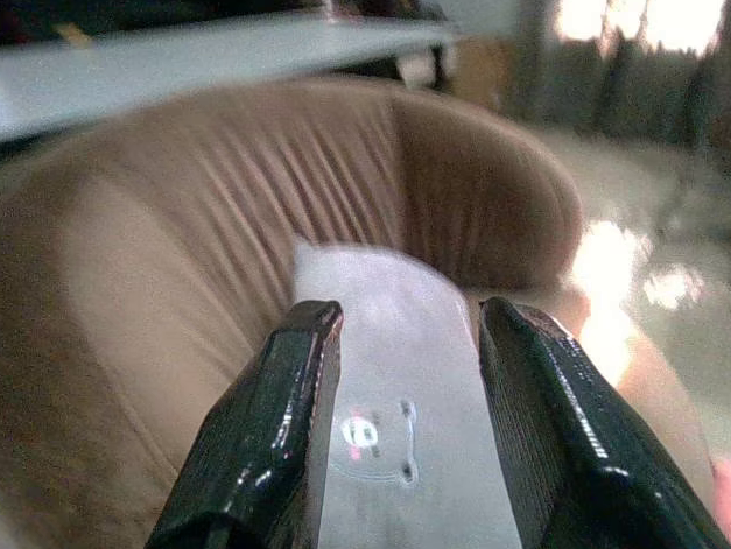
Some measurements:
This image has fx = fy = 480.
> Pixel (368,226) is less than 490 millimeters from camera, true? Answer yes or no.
No
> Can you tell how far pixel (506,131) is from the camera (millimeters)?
Roughly 804 millimeters
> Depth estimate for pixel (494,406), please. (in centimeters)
Roughly 9.4 centimeters
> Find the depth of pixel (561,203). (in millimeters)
Roughly 787 millimeters
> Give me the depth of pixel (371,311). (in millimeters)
Roughly 506 millimeters
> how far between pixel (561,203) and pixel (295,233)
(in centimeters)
Roughly 45.4 centimeters
